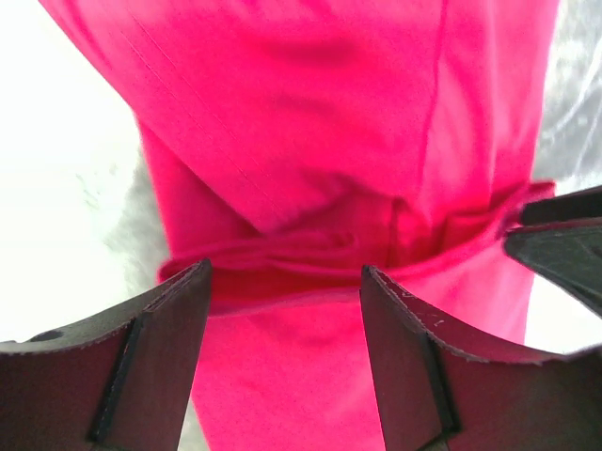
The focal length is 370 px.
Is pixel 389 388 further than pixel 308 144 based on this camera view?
No

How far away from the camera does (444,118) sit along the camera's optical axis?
164 millimetres

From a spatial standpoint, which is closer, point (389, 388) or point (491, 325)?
point (389, 388)

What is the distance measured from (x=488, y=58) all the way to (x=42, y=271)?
0.690ft

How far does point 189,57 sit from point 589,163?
256 millimetres

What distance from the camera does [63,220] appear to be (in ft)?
0.465

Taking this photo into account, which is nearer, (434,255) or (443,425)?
(443,425)

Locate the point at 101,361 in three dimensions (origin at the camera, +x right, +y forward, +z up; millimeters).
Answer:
(-38, 70, -25)

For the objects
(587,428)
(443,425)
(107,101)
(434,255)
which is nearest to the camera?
(587,428)

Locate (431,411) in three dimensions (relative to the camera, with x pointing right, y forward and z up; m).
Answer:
(0.025, 0.070, -0.035)

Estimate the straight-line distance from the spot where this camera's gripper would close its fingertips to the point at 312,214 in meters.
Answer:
0.030

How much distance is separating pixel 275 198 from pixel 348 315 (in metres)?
0.075

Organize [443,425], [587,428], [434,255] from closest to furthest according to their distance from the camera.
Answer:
1. [587,428]
2. [443,425]
3. [434,255]

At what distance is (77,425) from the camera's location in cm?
6.6

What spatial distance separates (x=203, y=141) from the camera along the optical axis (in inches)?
5.53

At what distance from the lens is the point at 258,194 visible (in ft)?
0.499

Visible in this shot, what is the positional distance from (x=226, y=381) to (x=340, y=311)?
6.6 centimetres

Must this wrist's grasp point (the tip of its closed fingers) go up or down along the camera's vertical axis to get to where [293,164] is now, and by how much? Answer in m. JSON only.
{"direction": "up", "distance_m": 0.044}

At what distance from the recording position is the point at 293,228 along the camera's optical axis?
0.533 feet

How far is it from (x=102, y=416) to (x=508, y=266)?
213 mm

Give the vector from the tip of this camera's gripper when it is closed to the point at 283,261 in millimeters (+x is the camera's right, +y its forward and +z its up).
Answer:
(-1, 12, 3)

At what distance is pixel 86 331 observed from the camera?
7.9cm

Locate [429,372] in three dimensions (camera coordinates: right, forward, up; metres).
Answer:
(0.025, 0.071, -0.028)

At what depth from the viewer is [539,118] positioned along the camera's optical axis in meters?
0.199

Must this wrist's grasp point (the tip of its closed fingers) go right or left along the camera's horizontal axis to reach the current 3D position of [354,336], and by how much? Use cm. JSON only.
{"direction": "right", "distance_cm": 3.4}

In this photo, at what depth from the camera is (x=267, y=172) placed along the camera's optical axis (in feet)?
0.495

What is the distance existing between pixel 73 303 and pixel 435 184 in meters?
0.168
